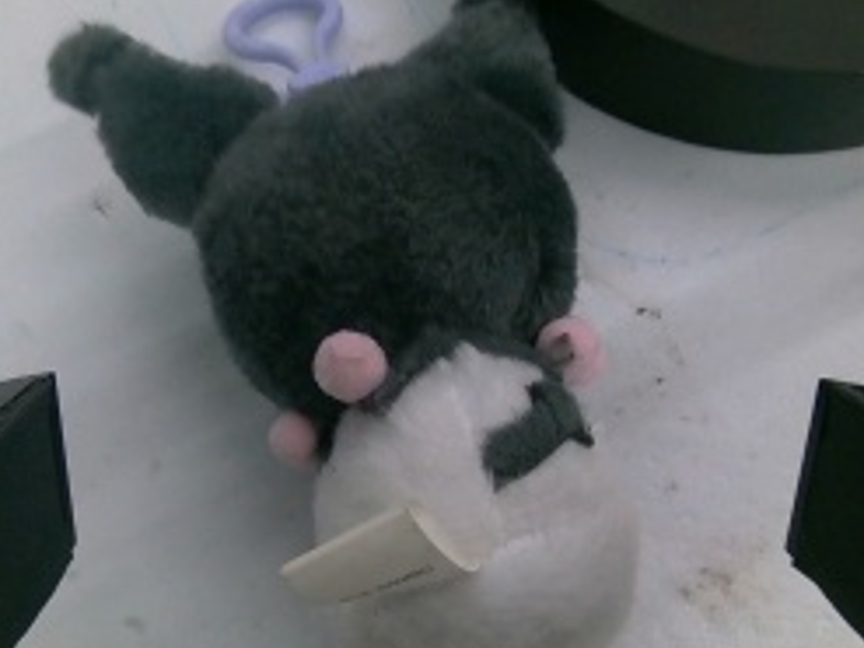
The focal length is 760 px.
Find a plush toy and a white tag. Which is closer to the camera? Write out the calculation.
Plush toy: at (372, 201), depth ≈ 10.9 cm
White tag: at (393, 555), depth ≈ 8.7 cm
Compare the depths: 8.7 < 10.9
Closer: white tag
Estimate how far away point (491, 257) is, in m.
0.110
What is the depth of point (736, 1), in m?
0.169
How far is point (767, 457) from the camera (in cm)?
14.9
